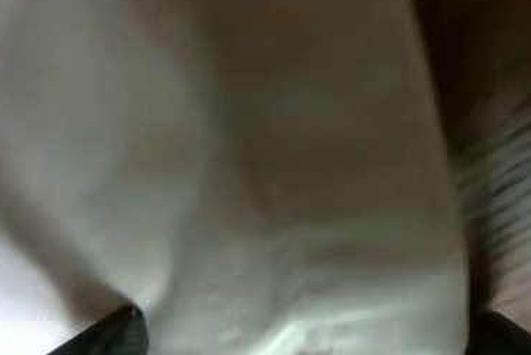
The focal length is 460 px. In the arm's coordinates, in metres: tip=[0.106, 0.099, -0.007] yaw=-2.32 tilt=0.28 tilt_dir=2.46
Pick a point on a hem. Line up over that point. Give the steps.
Hem: at (379, 347)
Where the gripper would land: (305, 322)
Gap right in the picture ≈ 0.017 m
Gap up in the picture ≈ -0.008 m
Picture right, in the arm's axes = (cos(yaw), sin(yaw)) = (cos(-2.32), sin(-2.32)) = (-0.681, -0.732)
Picture up, in the arm's axes = (-sin(yaw), cos(yaw)) = (0.732, -0.681)
Move = gap right · picture right + gap up · picture up = 0.017 · (-0.681, -0.732) + (-0.008) · (0.732, -0.681) = (-0.017, -0.007) m
Target = tip + move = (0.106, 0.099) + (-0.017, -0.007) = (0.089, 0.092) m
Distance to move = √((-0.017)² + (-0.007)²) = 0.018 m
Lined up already (within 0.02 m)? 0.018 < 0.02, so yes
